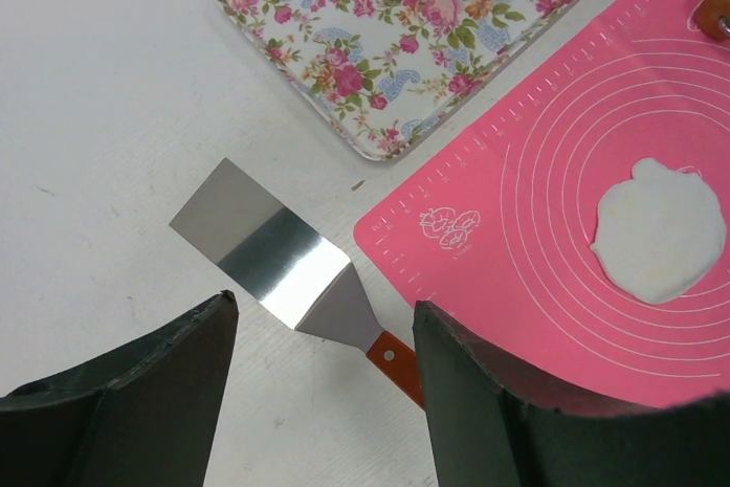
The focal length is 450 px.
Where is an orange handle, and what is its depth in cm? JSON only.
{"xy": [391, 355], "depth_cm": 29.4}
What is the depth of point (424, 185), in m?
0.357
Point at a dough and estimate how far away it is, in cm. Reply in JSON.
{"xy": [659, 243], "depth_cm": 34.0}
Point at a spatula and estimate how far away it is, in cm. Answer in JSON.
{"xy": [283, 262], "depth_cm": 35.7}
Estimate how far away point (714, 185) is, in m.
0.345
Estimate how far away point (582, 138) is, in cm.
35.4
